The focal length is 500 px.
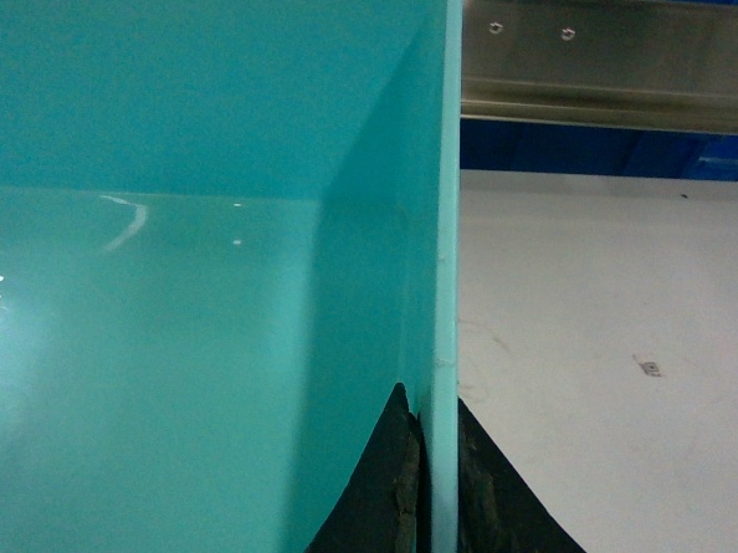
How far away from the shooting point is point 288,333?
0.631 feet

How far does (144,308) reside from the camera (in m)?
0.20

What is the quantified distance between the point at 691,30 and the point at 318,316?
0.36 m

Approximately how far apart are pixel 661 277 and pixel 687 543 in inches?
7.54

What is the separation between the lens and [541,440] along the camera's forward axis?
319mm

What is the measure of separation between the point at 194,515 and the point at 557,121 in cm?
36.3

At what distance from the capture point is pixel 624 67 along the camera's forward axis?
1.209ft

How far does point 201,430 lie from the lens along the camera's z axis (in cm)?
17.6

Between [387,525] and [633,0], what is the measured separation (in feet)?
1.32

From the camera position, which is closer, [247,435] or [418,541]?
[418,541]

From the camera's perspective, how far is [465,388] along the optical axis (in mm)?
339

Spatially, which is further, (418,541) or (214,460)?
(214,460)

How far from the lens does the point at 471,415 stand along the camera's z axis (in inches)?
3.33

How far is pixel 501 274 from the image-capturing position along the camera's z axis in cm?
38.3

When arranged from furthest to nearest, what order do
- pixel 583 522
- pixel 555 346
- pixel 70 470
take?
pixel 555 346 → pixel 583 522 → pixel 70 470

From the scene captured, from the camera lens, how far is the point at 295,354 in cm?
18.8

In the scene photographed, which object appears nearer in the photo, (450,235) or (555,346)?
(450,235)

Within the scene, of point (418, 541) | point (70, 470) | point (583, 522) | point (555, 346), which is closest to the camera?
point (418, 541)

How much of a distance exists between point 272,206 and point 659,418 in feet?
0.98

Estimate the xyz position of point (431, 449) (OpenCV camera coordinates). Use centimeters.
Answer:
(1.0, 2.7, 7.6)

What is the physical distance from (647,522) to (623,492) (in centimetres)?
2.0

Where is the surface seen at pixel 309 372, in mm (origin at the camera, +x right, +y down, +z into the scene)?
(-21, 35, 185)

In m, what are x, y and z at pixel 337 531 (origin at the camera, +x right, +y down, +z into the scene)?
(-0.004, 0.033, 0.063)
